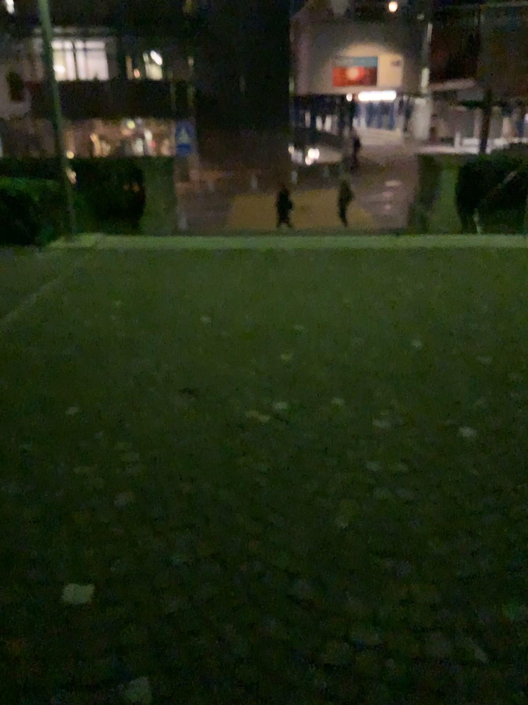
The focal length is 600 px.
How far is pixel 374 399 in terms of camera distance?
337 cm

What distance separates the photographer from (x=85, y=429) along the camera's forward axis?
10.0ft

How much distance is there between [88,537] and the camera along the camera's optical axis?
2266 millimetres

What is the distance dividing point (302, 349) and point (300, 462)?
144cm

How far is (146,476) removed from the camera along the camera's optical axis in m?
2.66

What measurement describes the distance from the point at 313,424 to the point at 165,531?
3.53 feet

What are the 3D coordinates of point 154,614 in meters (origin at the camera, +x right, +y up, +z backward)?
(-0.35, -0.87, -1.92)

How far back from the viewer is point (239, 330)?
177 inches

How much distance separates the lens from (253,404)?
3330 millimetres

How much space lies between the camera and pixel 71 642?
5.94 feet

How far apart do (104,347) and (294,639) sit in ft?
9.20

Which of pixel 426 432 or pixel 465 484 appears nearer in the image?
pixel 465 484

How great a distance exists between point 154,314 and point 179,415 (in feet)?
6.12

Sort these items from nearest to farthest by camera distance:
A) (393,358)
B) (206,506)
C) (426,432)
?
1. (206,506)
2. (426,432)
3. (393,358)

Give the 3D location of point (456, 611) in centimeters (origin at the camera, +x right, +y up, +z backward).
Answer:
(62, -86, -192)

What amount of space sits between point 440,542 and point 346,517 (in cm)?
36

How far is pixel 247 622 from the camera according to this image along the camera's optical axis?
1875 mm

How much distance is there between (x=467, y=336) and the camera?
4297mm

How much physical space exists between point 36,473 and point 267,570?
3.94ft

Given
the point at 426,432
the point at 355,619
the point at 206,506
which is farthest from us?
the point at 426,432

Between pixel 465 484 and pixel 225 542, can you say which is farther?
pixel 465 484

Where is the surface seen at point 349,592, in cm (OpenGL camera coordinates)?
(29, -82, -199)
